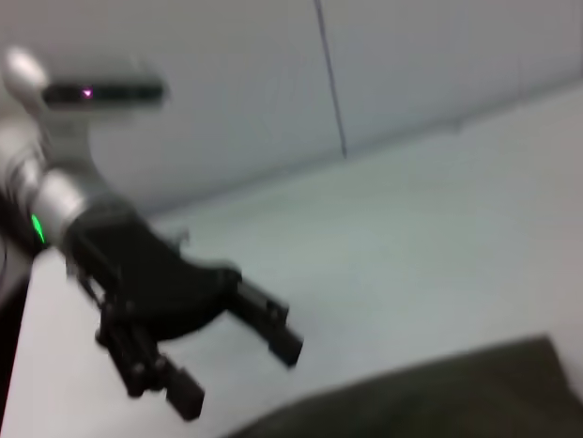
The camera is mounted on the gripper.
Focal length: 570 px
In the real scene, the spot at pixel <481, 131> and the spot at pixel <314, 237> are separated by thirty centimetres, point to point.
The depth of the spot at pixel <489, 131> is seventy-seven centimetres.
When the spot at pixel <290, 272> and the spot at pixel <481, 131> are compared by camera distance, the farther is the spot at pixel <481, 131>.
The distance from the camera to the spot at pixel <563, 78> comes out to eighty-seven centimetres.
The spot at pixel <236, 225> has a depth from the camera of sixty-nine centimetres.
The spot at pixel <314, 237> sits sixty-three centimetres from the camera.
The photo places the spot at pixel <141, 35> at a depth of sixty-nine centimetres.
